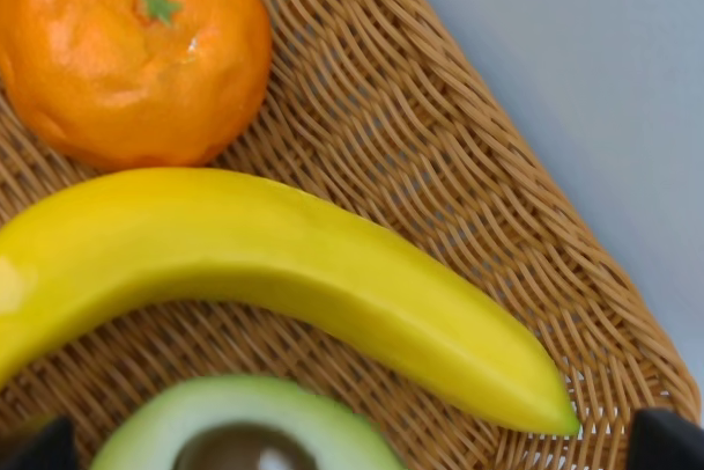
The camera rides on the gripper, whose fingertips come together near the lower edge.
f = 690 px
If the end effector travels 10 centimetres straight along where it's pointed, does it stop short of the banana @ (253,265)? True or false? False.
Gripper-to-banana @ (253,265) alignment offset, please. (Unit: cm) Left 2.5 centimetres; up 0.6 centimetres.
